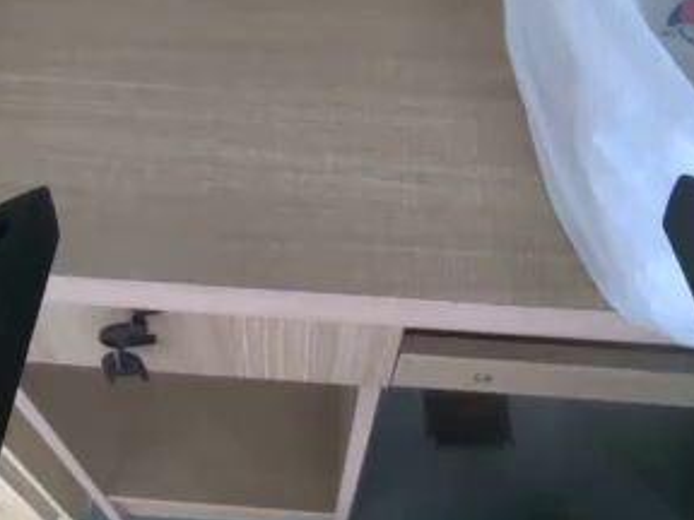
Of the two, the surface at <319, 369> and the surface at <338, 287>, the farther is the surface at <319, 369>.
In terms of distance to the camera, between the surface at <678, 451> and the surface at <533, 121> the larger belongs to the surface at <678, 451>.
Of the surface at <654, 198> and the surface at <427, 15>, the shallower in depth is the surface at <654, 198>.
The distance between the lens and the surface at <651, 465> is one hundred five centimetres.
The actual distance between the surface at <654, 198> and the surface at <427, 15> is close to twenty-two centimetres.
The distance separating the surface at <319, 369> and the surface at <533, 121> is roughly nineteen centimetres.
A string stretched from the surface at <338, 287> to the surface at <678, 451> would measure eighty-four centimetres.
